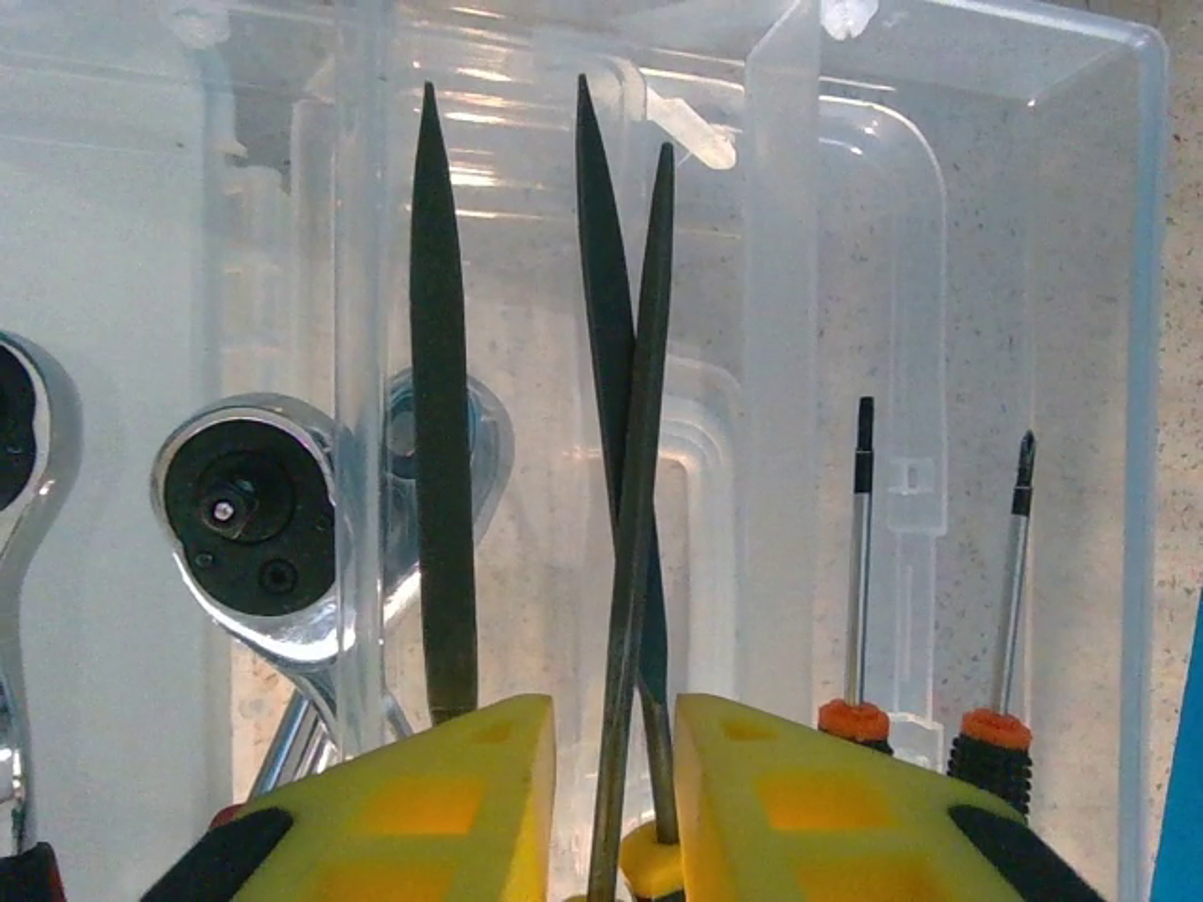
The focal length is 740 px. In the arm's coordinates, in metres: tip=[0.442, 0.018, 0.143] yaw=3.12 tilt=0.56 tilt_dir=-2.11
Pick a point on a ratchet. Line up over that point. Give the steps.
Ratchet: at (245, 506)
Going straight down, the gripper lands at: (591, 705)
Error right in the picture ≈ -0.047 m
Error up in the picture ≈ 0.028 m
Picture right, in the arm's axes = (cos(yaw), sin(yaw)) = (cos(3.12), sin(3.12)) = (-1.000, 0.022)
Picture up, in the arm's axes = (-sin(yaw), cos(yaw)) = (-0.022, -1.000)
Move = error right × picture right + error up × picture up = -0.047 × (-1.000, 0.022) + 0.028 × (-0.022, -1.000) = (0.046, -0.029) m
Goal = tip + move = (0.442, 0.018) + (0.046, -0.029) = (0.488, -0.011) m
Length of the move = √(0.046² + (-0.029)²) = 0.054 m
Lined up to begin with (within 0.02 m)? 0.054 ≥ 0.02, so no
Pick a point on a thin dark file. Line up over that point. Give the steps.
Thin dark file: at (638, 472)
Going straight down, the gripper lands at: (591, 705)
Error right in the picture ≈ 0.007 m
Error up in the picture ≈ 0.032 m
Picture right, in the arm's axes = (cos(yaw), sin(yaw)) = (cos(3.12), sin(3.12)) = (-1.000, 0.022)
Picture up, in the arm's axes = (-sin(yaw), cos(yaw)) = (-0.022, -1.000)
Move = error right × picture right + error up × picture up = 0.007 × (-1.000, 0.022) + 0.032 × (-0.022, -1.000) = (-0.008, -0.032) m
Goal = tip + move = (0.442, 0.018) + (-0.008, -0.032) = (0.434, -0.014) m
Length of the move = √((-0.008)² + (-0.032)²) = 0.033 m
Lined up to begin with (within 0.02 m)? 0.033 ≥ 0.02, so no
